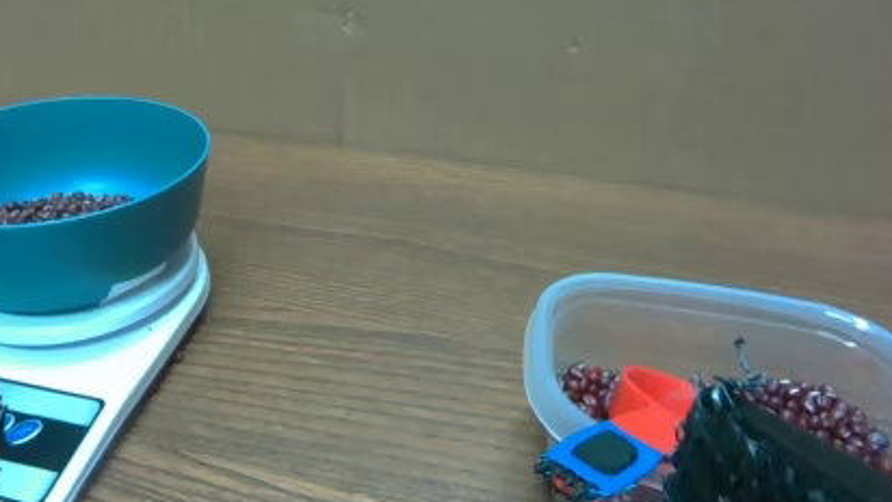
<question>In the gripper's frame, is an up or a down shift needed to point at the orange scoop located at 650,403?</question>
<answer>down</answer>
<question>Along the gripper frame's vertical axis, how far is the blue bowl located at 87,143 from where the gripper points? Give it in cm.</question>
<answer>10.7 down</answer>
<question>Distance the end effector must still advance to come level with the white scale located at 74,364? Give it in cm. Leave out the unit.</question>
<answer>20.0</answer>
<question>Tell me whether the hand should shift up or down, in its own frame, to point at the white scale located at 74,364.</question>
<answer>down</answer>
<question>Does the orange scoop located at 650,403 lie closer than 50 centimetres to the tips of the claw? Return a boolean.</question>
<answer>True</answer>
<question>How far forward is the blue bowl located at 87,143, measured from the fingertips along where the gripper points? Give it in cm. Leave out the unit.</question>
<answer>34.9</answer>
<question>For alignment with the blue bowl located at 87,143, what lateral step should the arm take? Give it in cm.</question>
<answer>17.1 left</answer>
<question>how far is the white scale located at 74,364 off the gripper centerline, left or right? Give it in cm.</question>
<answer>13.5 left</answer>
